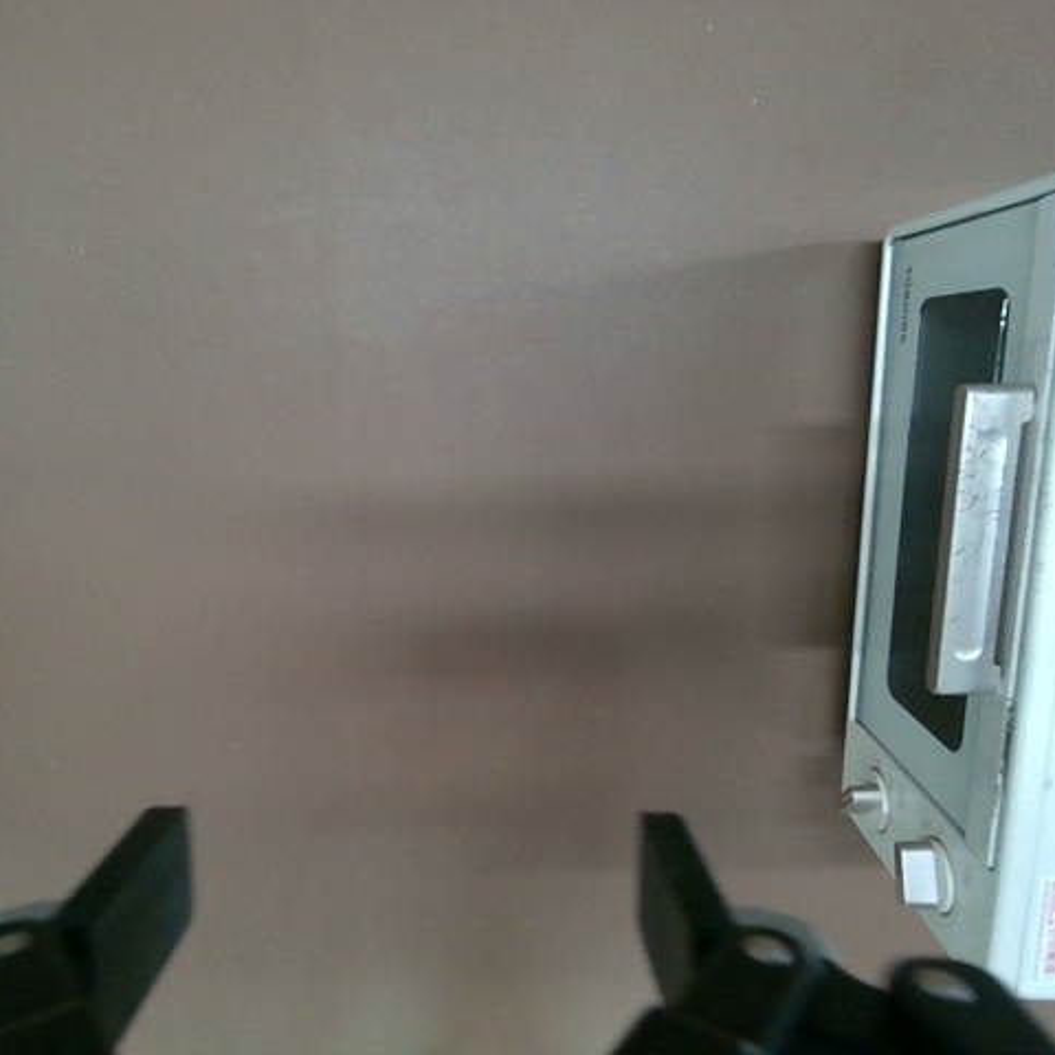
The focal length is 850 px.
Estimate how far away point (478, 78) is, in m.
0.500
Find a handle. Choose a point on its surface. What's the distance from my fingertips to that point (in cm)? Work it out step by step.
Where the fingertips would meet: pixel (429, 820), depth: about 15.5 cm
Handle: pixel (987, 416), depth: about 34.5 cm
Forward = object depth - fingertip depth = 34.5 - 15.5 = 19.0 cm
Right of the fingertips: about 21.7 cm
Down from the fingertips: about -9.9 cm
Distance = sqrt(forward^2 + right^2 + down^2) = sqrt(19.0^2 + 21.7^2 + (-9.9)^2) = 30.5 cm
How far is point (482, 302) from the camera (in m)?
0.525
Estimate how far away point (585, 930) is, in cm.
61.4
